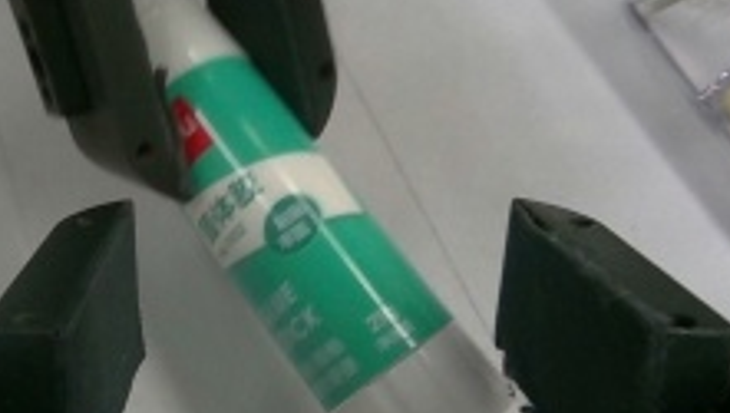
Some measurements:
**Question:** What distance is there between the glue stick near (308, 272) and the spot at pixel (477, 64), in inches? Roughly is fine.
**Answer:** That's roughly 5 in.

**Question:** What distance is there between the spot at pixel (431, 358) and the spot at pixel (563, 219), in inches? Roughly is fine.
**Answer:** That's roughly 1 in.

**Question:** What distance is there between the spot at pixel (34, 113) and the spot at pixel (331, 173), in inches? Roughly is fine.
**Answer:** That's roughly 4 in.

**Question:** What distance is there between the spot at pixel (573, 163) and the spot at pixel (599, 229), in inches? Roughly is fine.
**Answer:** That's roughly 5 in.

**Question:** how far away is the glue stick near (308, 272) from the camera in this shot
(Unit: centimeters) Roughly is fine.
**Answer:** About 11 cm.

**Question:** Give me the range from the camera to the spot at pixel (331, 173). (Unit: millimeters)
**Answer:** It's 115 mm away.

